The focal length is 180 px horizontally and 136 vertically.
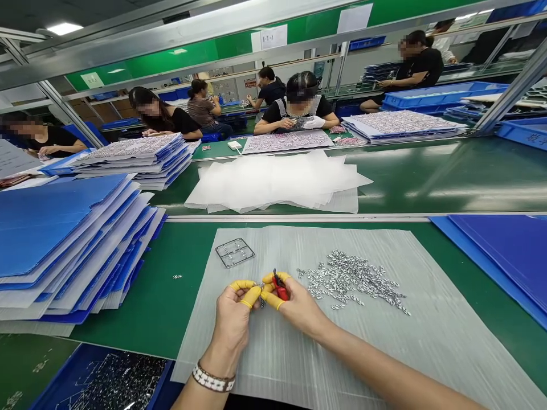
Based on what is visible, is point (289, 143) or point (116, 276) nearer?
point (116, 276)

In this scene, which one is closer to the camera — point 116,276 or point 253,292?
point 253,292

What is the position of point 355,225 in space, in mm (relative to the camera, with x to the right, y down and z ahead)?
(226, 75, 577)

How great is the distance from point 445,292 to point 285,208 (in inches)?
16.07

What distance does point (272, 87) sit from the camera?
2175 mm

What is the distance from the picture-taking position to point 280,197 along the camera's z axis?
2.171 ft

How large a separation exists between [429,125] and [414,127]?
74 millimetres

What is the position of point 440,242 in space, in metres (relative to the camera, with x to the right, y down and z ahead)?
(0.390, 0.117, 0.529)

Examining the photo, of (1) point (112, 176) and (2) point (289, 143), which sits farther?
(2) point (289, 143)

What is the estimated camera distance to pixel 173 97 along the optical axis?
4.105 m

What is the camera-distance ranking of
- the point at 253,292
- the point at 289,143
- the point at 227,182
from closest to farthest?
the point at 253,292 → the point at 227,182 → the point at 289,143

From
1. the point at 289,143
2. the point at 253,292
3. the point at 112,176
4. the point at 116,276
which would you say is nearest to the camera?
the point at 253,292

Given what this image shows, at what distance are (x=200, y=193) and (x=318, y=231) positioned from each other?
0.472 m

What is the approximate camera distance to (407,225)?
57.5 cm

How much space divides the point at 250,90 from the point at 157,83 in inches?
97.70

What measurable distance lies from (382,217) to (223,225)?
0.475m

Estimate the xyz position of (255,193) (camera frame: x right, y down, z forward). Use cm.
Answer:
(-7.5, -6.0, 67.9)

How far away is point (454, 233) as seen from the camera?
1.811 ft

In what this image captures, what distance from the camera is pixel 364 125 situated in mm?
1152

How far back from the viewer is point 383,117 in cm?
124.5

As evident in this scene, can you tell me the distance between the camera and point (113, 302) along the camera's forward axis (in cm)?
33.6

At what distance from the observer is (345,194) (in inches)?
27.16

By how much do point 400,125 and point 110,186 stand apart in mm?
1401
